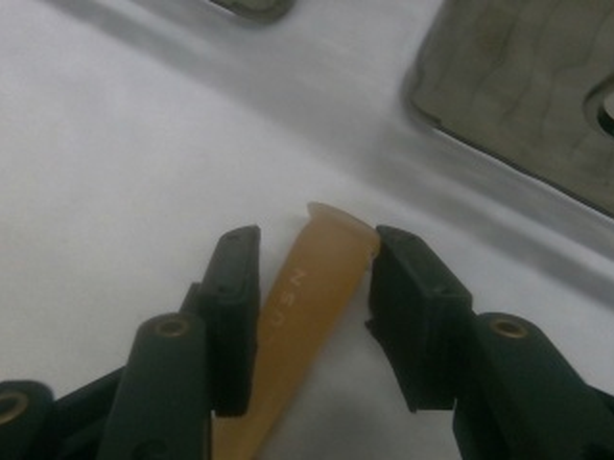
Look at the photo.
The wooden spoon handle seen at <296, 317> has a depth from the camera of 8.8cm.
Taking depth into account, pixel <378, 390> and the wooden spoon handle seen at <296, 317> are 3.7cm apart.
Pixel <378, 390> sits 10.9cm from the camera.
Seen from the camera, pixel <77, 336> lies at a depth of 10.6cm.
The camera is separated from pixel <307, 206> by 11.4cm.
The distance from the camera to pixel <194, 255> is 11.1cm.
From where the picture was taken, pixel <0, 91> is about 11.5cm away.
